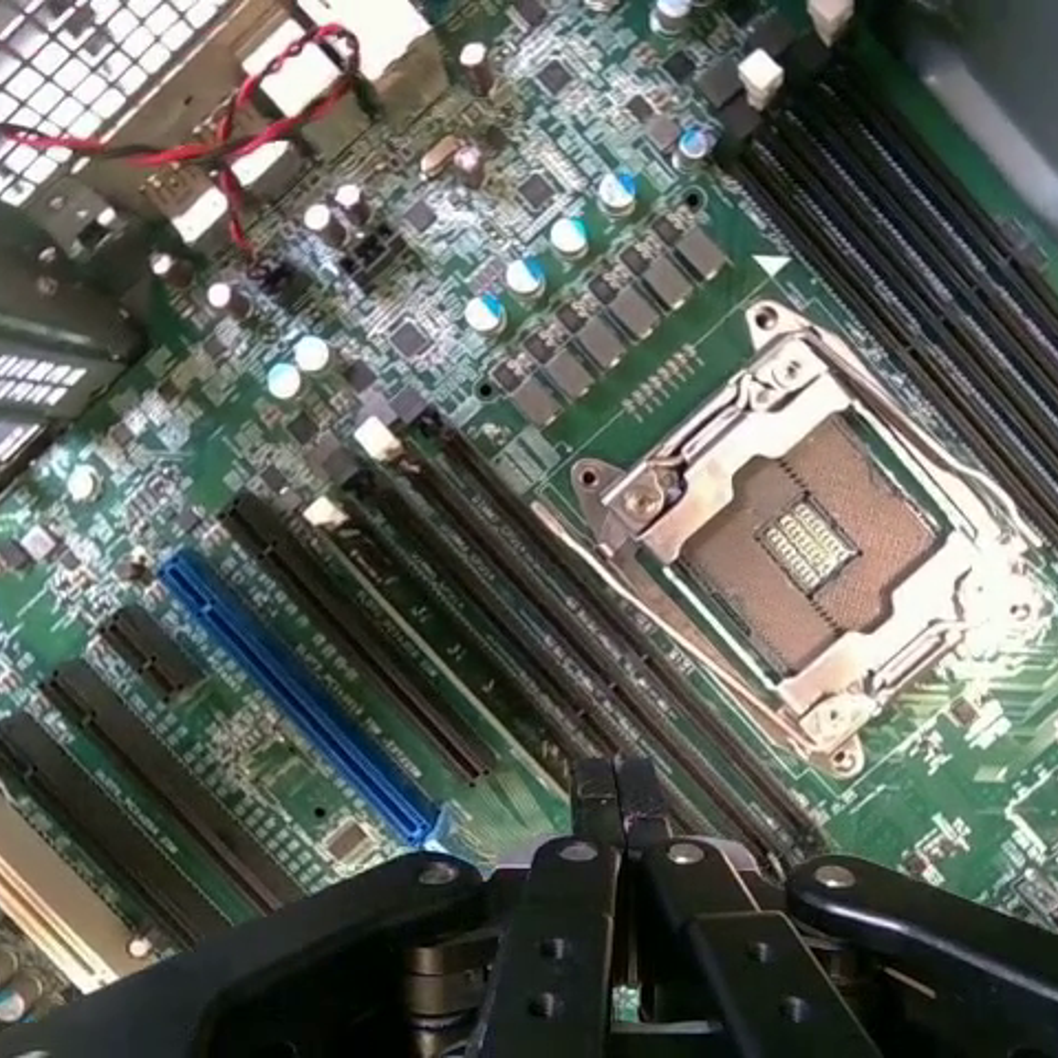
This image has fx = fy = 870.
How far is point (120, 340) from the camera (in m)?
0.202
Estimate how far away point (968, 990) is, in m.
0.087
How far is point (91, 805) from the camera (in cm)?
21.3
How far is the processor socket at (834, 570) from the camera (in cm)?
20.7
